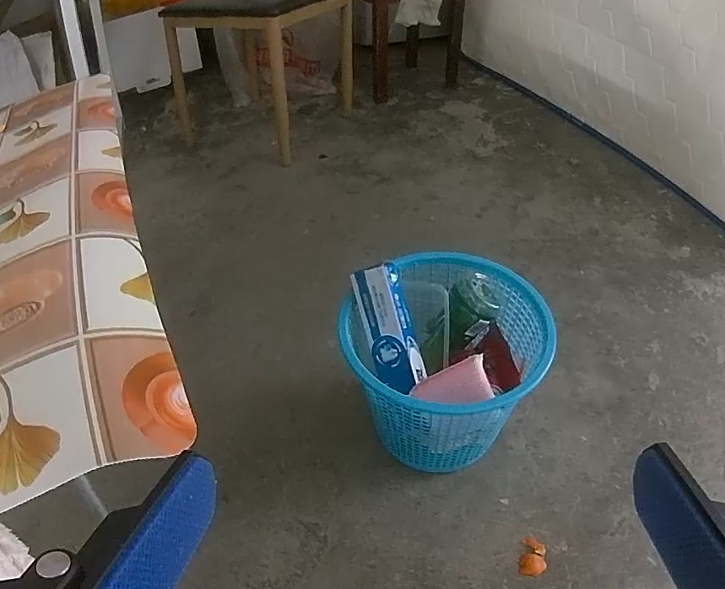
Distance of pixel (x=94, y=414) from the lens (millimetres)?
209 millimeters
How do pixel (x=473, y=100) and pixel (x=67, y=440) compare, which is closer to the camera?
pixel (x=67, y=440)
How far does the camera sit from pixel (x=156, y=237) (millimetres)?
1121 millimeters
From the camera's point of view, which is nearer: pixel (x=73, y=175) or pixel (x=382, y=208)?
pixel (x=73, y=175)
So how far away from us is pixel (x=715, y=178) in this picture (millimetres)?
1062 millimeters
